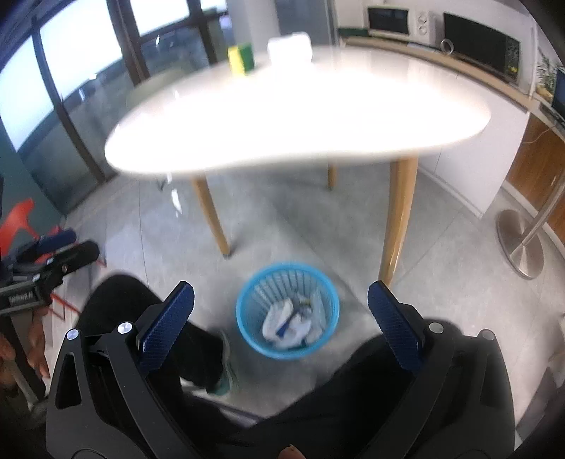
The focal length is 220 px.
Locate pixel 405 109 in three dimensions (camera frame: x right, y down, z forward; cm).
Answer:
(11.3, -10.4, 15.4)

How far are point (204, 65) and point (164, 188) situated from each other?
1.334 metres

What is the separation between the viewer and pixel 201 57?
61.20 inches

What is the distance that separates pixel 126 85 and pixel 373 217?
233.5 cm

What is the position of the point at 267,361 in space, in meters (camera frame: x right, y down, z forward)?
(-0.050, 0.490, 0.662)

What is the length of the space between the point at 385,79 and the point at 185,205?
1.278 meters

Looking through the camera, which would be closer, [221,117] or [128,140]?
[221,117]

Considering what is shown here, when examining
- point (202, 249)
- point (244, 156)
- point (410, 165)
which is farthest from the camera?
point (202, 249)

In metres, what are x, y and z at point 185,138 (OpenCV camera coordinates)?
(-0.087, -0.078, 0.173)

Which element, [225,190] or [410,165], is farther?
[225,190]

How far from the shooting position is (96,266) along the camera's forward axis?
3.484 feet

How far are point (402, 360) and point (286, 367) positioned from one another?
0.725 metres

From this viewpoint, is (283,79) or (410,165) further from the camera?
(410,165)

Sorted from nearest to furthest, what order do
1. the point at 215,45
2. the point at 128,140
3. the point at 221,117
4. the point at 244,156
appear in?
the point at 244,156 < the point at 221,117 < the point at 128,140 < the point at 215,45

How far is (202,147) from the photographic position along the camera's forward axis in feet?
0.502

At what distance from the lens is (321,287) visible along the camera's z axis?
597 millimetres

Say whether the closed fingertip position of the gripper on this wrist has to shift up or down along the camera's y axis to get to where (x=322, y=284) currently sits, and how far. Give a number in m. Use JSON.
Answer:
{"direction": "down", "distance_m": 0.132}

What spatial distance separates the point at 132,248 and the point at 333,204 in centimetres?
121.2

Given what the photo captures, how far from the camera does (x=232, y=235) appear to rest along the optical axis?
105.1 cm

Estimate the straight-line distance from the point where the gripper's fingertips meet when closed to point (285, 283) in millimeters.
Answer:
573

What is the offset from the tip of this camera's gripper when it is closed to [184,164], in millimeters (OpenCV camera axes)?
(-70, -79, 12)

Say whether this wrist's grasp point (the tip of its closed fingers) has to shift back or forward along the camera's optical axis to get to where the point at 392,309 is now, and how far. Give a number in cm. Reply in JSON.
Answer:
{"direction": "back", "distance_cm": 4.8}

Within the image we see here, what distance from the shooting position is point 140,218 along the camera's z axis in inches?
50.23

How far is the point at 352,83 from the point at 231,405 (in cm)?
92.4

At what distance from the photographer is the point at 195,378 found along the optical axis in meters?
0.439

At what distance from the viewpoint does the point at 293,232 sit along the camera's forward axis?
1.007 metres

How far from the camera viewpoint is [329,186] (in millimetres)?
1125
